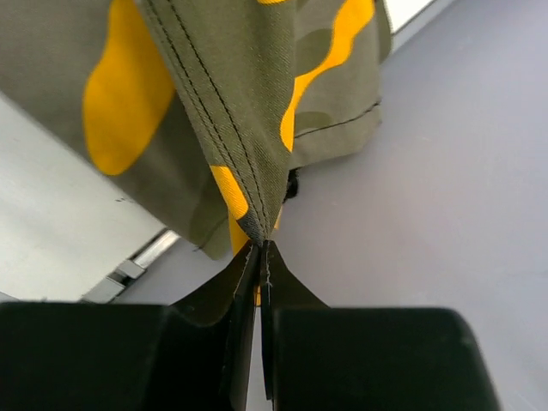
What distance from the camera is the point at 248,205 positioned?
0.132m

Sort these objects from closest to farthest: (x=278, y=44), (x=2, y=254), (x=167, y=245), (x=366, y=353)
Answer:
1. (x=366, y=353)
2. (x=278, y=44)
3. (x=2, y=254)
4. (x=167, y=245)

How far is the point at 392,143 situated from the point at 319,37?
88 millimetres

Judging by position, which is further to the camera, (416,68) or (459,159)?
(416,68)

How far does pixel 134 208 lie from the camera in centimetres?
19.5

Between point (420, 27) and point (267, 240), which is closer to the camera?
point (267, 240)

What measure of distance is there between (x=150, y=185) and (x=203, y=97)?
0.083 m

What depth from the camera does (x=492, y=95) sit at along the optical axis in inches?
8.13

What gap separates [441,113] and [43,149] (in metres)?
0.229

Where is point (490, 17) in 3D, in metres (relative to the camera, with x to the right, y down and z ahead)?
(0.158, -0.138, 0.246)

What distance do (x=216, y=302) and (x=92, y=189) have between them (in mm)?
135

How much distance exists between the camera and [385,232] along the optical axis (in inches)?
7.46

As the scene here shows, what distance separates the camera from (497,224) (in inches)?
6.39

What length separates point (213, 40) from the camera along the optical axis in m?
0.116

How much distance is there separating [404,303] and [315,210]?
0.082 m

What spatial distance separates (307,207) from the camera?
0.227m

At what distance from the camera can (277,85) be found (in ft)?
0.462

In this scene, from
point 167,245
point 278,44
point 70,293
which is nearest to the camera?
point 278,44

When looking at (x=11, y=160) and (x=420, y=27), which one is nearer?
(x=11, y=160)

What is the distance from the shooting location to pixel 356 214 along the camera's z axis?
0.205m

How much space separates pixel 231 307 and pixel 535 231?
0.499 feet

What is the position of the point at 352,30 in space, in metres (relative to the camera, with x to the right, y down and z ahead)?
(0.042, -0.094, 0.180)

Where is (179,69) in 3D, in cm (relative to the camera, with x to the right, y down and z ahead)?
(-3.1, -4.5, 11.2)
